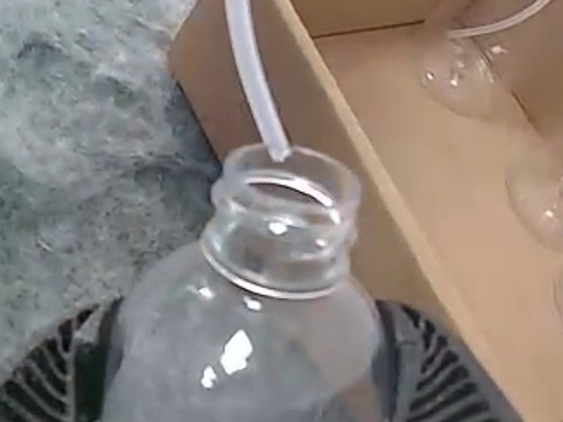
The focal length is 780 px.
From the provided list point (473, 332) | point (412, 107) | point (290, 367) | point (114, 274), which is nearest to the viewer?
point (290, 367)

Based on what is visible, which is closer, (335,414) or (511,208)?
(335,414)

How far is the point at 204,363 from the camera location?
10.1cm

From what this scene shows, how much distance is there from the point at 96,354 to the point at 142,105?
0.14 metres

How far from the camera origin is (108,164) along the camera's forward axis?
0.22 m

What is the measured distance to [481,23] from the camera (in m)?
0.32

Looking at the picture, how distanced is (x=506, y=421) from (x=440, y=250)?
0.566ft

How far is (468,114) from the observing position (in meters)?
0.31

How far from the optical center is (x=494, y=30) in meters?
0.31

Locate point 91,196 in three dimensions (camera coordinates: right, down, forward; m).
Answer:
(-0.052, -0.004, 0.214)

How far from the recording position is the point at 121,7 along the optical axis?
0.25m

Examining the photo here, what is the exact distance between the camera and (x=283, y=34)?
0.646ft

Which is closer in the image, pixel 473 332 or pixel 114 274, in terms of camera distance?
pixel 473 332

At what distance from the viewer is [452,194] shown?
283 mm

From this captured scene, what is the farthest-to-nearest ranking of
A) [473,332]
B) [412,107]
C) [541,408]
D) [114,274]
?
1. [412,107]
2. [541,408]
3. [114,274]
4. [473,332]

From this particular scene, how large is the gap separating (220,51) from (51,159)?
0.06 meters

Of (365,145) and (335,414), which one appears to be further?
(365,145)

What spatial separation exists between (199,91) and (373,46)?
94 millimetres

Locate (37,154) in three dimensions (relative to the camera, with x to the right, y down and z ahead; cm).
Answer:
(-6.6, -1.5, 21.1)

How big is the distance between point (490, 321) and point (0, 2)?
0.603 ft

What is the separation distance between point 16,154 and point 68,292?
0.04 metres

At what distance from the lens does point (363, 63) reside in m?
0.29

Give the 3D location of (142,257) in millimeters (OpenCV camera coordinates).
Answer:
(-38, 12, 213)
